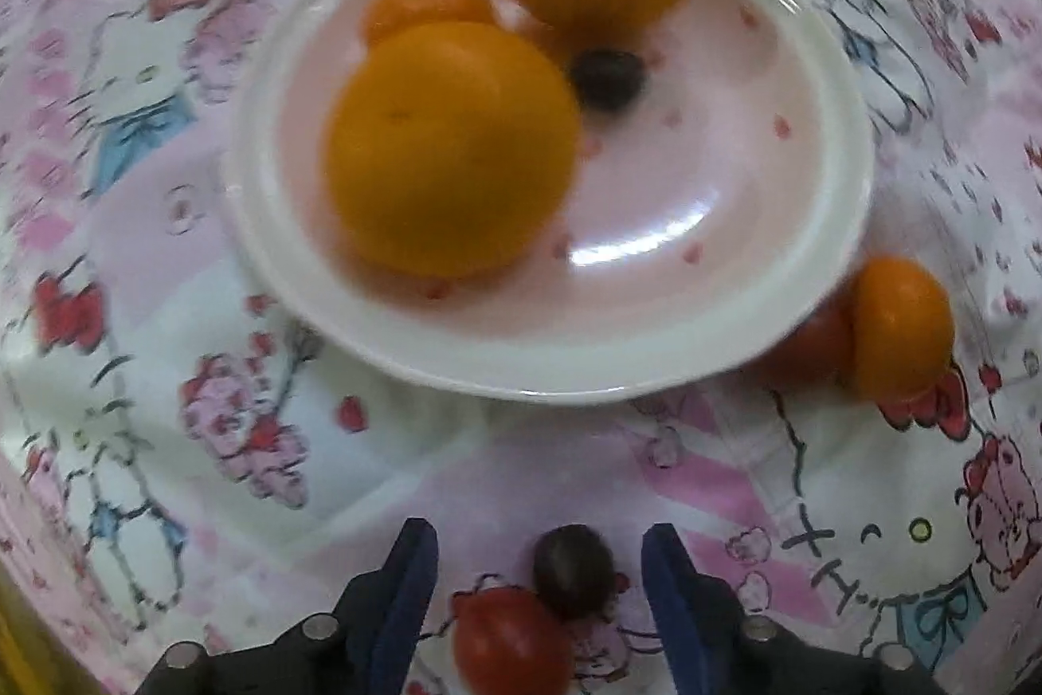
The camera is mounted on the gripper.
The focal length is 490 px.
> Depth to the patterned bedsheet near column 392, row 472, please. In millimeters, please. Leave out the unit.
131
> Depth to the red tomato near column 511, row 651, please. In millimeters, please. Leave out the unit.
111
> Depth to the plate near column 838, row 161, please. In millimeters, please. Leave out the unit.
113
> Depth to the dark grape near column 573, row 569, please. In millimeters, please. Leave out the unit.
124
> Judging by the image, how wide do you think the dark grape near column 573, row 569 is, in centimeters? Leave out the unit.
2.3
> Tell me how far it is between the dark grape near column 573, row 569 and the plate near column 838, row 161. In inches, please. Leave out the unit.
5.6
